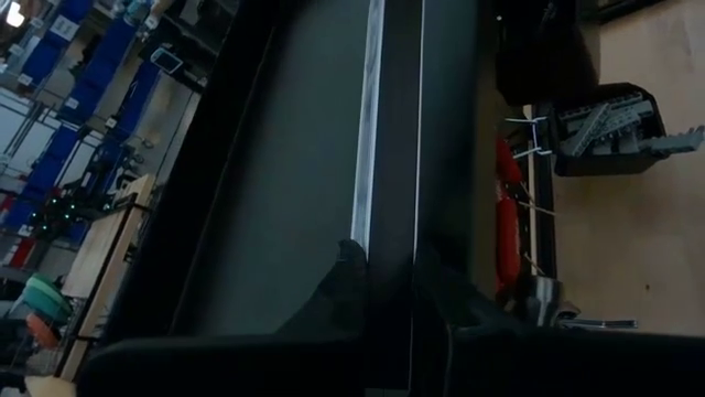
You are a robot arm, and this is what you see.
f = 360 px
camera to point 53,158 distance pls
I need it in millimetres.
approximately 3485 millimetres
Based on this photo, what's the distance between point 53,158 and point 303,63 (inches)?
approximately 172.1 inches
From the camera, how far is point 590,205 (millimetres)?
approximately 462 millimetres
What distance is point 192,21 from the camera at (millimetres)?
approximately 3312 millimetres
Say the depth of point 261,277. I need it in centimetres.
approximately 20.7 centimetres
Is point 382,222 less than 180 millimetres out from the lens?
yes
